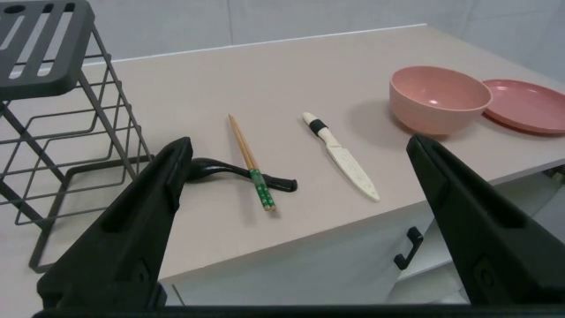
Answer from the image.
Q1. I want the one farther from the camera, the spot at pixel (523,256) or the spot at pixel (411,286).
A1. the spot at pixel (411,286)

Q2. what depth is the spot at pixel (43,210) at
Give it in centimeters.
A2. 35.7 centimetres

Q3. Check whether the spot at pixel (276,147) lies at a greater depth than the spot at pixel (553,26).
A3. no

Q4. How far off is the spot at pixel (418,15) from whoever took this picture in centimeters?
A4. 90.1 centimetres

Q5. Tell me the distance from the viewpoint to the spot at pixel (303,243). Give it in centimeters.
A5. 33.2 centimetres

